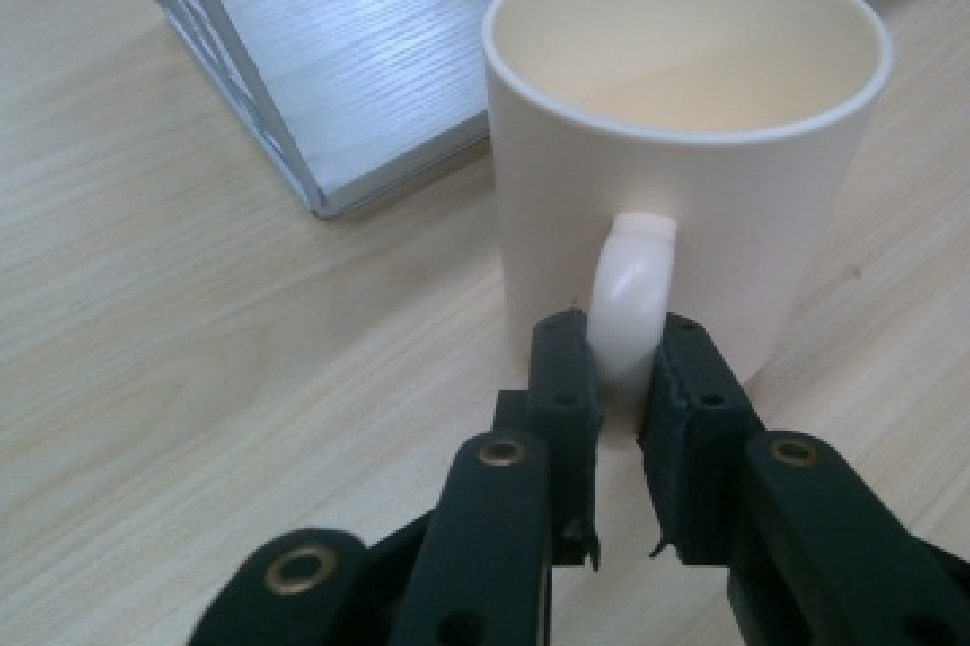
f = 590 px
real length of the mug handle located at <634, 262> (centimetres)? Roughly 3.4 centimetres.
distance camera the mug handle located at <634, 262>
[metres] Estimated at 0.091 metres.
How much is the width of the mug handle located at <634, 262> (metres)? Roughly 0.011 metres.
